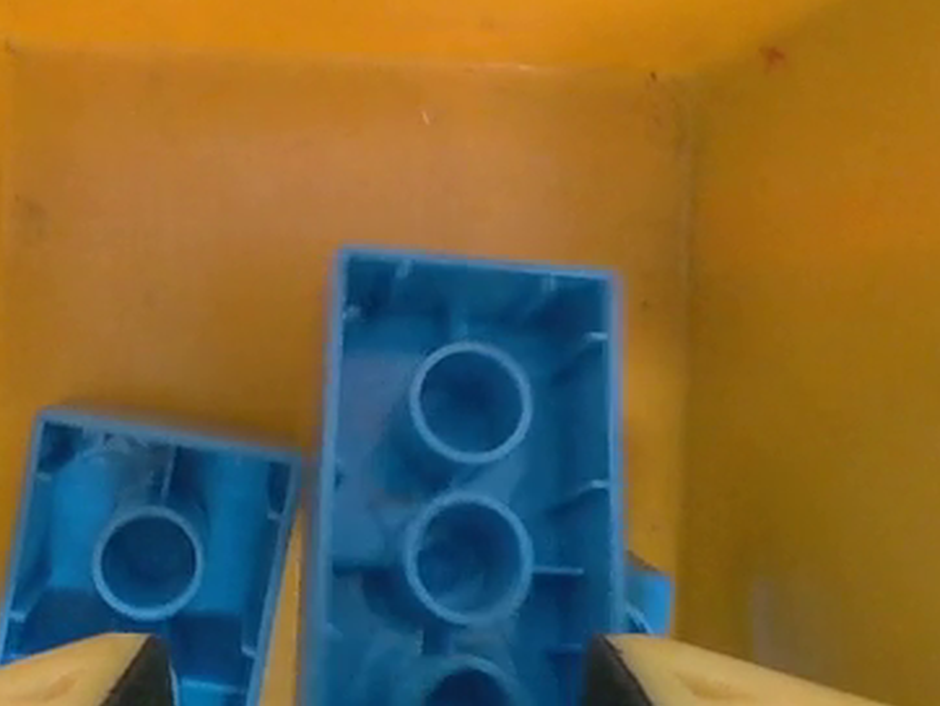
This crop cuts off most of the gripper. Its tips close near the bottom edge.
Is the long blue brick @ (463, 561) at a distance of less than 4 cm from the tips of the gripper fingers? Yes
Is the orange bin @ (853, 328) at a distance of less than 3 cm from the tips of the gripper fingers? No
